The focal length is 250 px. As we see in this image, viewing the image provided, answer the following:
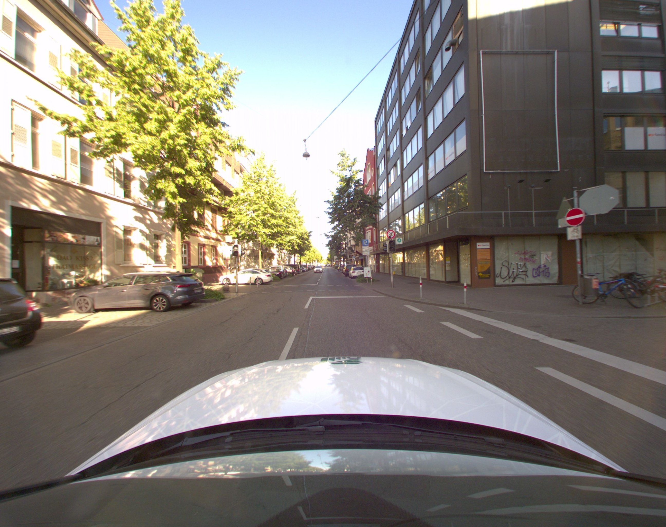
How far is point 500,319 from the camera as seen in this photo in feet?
22.9

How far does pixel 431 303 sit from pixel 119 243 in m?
17.2

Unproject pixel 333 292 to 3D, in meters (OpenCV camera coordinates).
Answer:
(-0.22, 1.78, 14.52)

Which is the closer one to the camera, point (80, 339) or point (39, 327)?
point (39, 327)

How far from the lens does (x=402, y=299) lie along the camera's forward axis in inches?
445

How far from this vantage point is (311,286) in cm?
1899

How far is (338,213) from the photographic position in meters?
24.4

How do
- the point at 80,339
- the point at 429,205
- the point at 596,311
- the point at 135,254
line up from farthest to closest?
the point at 429,205
the point at 135,254
the point at 596,311
the point at 80,339

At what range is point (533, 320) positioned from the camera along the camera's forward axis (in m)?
6.70

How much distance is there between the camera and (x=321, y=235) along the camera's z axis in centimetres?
4844

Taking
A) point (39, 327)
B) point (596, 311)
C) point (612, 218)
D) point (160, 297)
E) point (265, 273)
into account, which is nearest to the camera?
point (39, 327)

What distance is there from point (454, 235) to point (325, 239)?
3584 centimetres

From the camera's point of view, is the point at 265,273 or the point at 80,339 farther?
the point at 265,273

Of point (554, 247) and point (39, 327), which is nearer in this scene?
point (39, 327)

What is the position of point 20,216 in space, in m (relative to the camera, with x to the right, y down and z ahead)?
(-12.62, -1.78, 9.91)

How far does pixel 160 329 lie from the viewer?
644 cm

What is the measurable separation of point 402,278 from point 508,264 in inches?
441

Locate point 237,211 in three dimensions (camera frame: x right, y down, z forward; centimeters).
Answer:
(-984, -489, 2436)

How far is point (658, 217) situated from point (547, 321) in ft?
47.1

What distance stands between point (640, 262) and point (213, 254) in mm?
33013

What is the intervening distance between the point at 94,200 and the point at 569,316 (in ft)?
68.0

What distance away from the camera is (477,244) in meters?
13.2

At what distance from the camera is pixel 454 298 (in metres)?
10.8
